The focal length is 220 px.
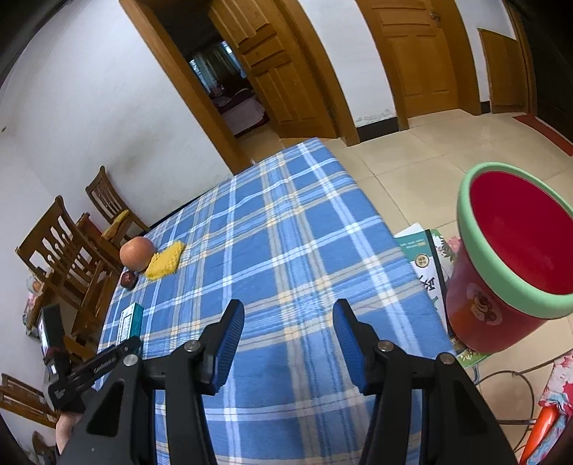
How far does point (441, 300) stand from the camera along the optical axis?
1.160 feet

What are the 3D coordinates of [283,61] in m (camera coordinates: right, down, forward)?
(-0.029, -1.468, 1.258)

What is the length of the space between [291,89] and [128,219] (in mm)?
1769

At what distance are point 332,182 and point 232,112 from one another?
3.27 m

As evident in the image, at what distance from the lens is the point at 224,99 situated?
3146mm

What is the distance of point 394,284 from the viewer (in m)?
0.16

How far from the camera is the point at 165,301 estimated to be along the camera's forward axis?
28.0 centimetres

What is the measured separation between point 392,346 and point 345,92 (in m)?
1.57

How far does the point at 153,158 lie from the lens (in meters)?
1.39

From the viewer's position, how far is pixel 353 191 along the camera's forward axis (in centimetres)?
25.1

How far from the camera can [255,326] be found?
194 mm

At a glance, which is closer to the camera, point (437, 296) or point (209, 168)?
point (437, 296)

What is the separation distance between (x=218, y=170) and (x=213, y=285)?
4.976 ft

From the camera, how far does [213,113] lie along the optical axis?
1.29 meters

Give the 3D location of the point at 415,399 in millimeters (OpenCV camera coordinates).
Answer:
(85, 99, 101)

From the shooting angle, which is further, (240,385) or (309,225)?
(309,225)

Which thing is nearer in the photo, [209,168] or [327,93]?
[327,93]

